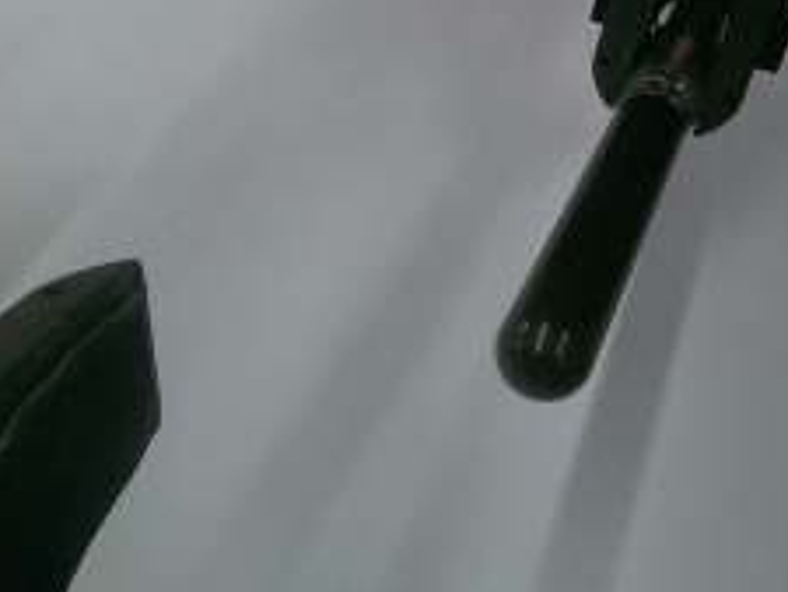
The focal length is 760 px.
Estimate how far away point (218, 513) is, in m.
0.190
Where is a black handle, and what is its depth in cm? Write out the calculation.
Position in the image: (555, 331)
Edges: (559, 228), (632, 264)
Span in pixels = sqrt((632 - 559)^2 + (264 - 228)^2) = 81 px
True span ≈ 1.4 cm
Distance = focal length * true span / span in pixels = 760 * 1.4 / 81 = 13.1 cm
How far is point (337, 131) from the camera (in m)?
0.269
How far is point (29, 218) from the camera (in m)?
0.244
